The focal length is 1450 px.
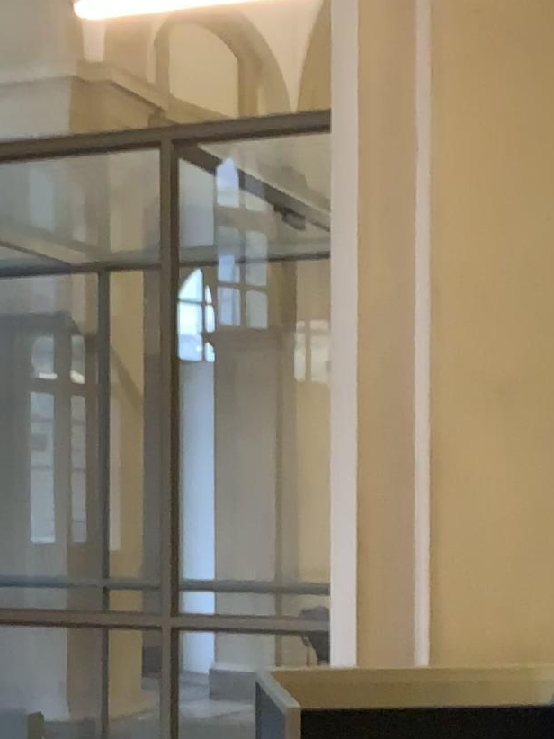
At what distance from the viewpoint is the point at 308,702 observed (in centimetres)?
389

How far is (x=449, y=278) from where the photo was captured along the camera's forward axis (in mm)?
4133

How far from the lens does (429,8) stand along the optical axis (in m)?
4.25

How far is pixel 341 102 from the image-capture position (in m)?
4.42

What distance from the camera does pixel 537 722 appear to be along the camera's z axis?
388cm

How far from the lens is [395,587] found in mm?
4204

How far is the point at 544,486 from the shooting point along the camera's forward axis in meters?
4.12

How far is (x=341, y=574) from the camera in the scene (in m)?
4.32

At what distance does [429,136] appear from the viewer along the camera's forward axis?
165 inches
